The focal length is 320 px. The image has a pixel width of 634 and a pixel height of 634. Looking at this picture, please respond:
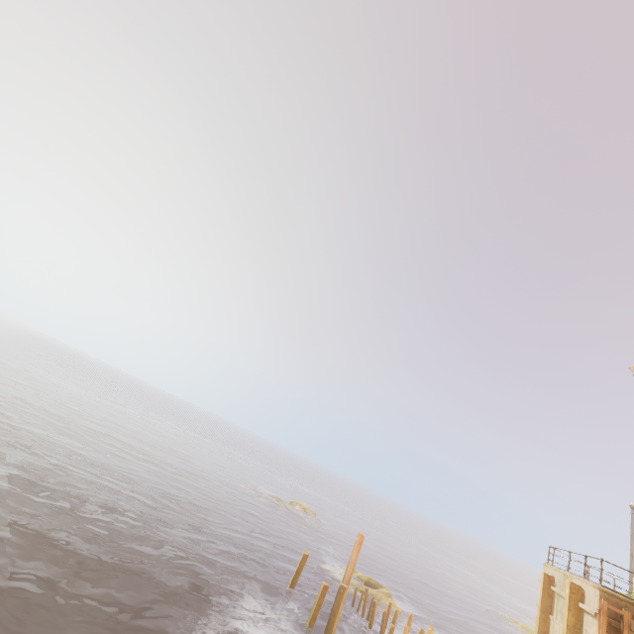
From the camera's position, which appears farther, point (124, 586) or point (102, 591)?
point (124, 586)

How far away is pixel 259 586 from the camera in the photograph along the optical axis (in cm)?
2127

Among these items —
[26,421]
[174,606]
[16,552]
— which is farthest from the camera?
[26,421]

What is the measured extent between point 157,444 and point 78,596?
46533 millimetres

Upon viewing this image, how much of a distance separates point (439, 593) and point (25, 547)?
165ft

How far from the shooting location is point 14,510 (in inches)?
664

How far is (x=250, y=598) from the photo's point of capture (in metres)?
19.2

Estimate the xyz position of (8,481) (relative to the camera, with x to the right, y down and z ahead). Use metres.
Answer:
(-18.94, 10.12, 19.45)

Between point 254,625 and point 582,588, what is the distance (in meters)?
15.9

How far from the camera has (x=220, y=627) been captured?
1492cm

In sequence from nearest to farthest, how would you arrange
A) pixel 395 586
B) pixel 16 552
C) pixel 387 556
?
pixel 16 552, pixel 395 586, pixel 387 556

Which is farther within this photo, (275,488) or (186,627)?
(275,488)

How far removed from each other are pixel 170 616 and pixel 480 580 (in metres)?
96.1

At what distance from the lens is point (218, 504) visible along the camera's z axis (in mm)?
36000

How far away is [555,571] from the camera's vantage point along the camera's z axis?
17.2m

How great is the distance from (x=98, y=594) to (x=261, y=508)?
33.5m

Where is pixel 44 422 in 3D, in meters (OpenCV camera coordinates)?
(-30.72, 11.88, 35.69)

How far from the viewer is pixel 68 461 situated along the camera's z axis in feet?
90.6

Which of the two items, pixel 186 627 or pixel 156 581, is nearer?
pixel 186 627

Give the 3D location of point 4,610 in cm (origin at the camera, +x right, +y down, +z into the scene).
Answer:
(-1079, 1014, 1095)

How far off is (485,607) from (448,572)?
20007mm

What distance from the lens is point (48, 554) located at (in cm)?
1477

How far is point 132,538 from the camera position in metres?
19.8
